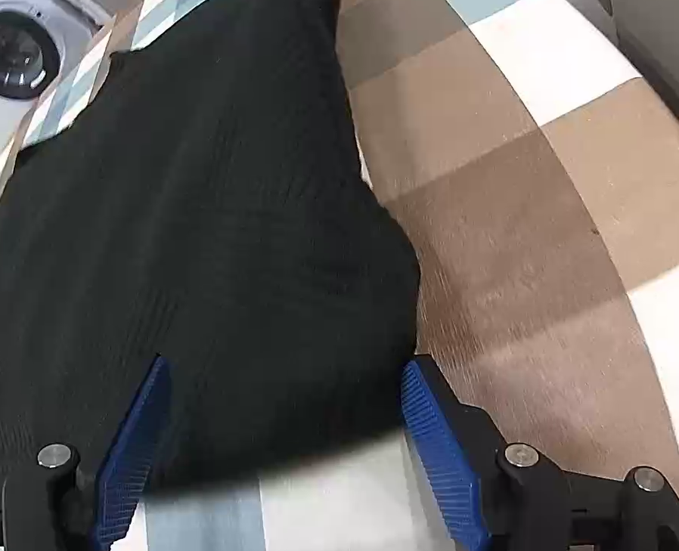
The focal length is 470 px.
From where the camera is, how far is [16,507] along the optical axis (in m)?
0.06

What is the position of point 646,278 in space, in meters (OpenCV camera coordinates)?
(0.088, 0.002, 0.111)

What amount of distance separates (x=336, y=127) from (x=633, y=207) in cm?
12.4

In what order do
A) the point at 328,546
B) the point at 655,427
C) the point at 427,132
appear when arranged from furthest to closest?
the point at 427,132
the point at 328,546
the point at 655,427

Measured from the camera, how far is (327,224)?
0.17 m

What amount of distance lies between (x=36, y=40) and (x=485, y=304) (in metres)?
2.48

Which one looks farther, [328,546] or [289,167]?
[289,167]

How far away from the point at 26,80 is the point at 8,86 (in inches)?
4.40

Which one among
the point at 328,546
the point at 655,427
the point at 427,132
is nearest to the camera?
the point at 655,427

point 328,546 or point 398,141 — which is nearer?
point 328,546

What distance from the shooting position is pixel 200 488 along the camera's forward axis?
16.4cm

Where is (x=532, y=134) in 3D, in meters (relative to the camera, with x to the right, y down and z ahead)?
(0.068, -0.047, 0.148)

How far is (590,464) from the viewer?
103mm

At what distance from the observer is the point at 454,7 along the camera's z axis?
191 millimetres

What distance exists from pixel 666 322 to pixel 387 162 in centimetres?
11.9

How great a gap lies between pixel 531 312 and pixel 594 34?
0.11 metres

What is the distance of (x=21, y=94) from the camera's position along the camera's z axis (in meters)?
1.95

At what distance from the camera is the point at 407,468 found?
0.421 ft

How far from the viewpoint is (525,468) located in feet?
0.24

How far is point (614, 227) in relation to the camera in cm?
12.2

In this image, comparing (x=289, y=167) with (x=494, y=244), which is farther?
(x=289, y=167)

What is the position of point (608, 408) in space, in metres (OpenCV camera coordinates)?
(0.072, 0.036, 0.106)

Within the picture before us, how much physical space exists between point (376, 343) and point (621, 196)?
0.292ft
